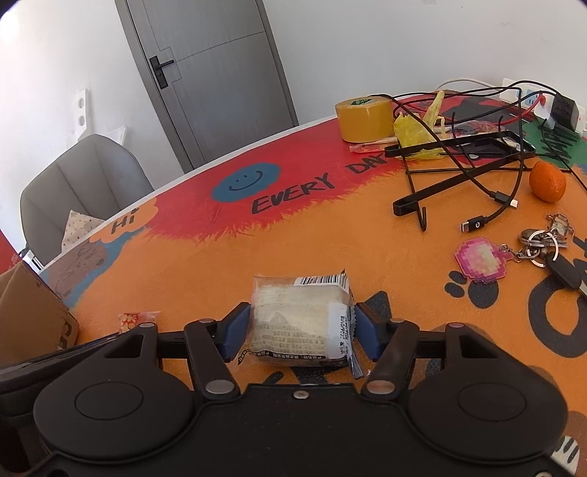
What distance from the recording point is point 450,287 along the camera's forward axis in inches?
6.32

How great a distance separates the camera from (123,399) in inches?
1.73

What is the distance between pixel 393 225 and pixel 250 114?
1.730m

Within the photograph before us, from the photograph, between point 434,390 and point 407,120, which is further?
point 407,120

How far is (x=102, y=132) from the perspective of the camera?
1.297 m

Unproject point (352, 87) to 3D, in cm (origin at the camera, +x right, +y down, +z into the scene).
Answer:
(21.0, -63.5, 98.1)

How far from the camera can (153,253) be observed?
0.915 feet

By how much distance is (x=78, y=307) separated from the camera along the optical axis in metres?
0.244

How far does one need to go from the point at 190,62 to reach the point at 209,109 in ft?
1.157

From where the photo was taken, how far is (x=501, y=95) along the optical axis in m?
0.367

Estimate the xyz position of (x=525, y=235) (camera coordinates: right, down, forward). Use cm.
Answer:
(17.6, -0.6, 16.2)

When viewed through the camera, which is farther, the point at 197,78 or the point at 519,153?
the point at 197,78

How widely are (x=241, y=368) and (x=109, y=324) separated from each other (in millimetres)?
160

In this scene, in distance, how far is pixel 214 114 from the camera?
1.576 metres

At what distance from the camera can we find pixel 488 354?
2.61 inches

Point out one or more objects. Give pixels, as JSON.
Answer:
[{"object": "clear-wrapped cake", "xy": [301, 323]}]

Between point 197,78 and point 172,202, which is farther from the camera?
point 197,78

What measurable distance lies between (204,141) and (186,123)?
7.10 inches
